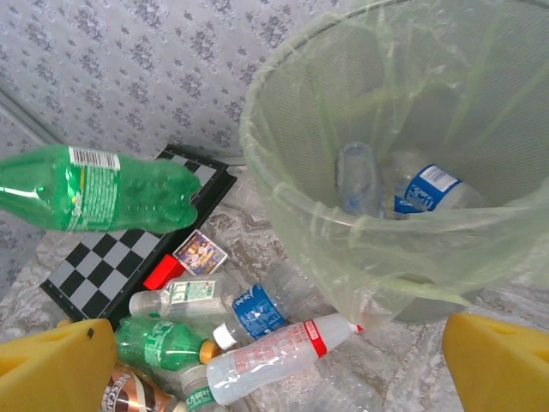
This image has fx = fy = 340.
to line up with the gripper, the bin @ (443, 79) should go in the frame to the left.
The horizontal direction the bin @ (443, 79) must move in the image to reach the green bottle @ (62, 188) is left.
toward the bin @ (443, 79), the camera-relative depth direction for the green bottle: farther
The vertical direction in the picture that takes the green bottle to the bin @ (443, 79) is up.
